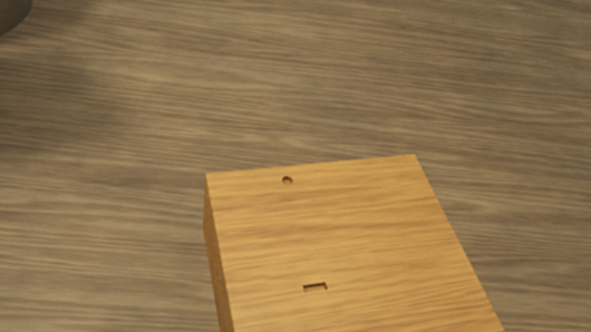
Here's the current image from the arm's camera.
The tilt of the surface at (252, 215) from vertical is 90°.
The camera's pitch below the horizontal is 49°.
